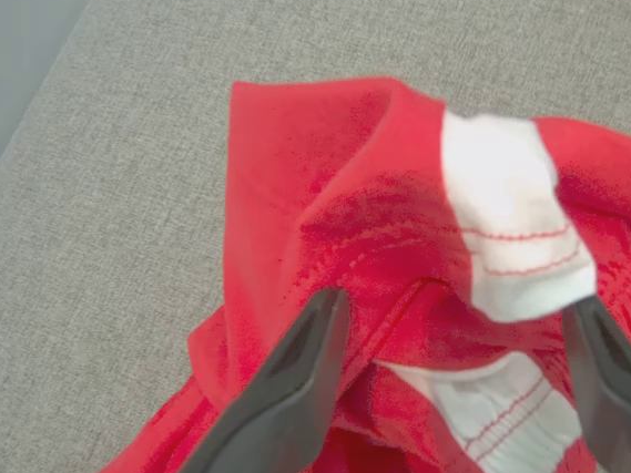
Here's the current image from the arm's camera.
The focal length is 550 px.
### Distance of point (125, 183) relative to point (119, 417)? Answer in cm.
8.0 centimetres

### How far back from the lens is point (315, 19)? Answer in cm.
21.9 centimetres

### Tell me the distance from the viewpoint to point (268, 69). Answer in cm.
21.4 centimetres

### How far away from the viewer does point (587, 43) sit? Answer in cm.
20.0 centimetres

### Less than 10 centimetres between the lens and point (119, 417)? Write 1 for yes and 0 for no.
0

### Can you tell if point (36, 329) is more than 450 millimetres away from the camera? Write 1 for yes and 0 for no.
0

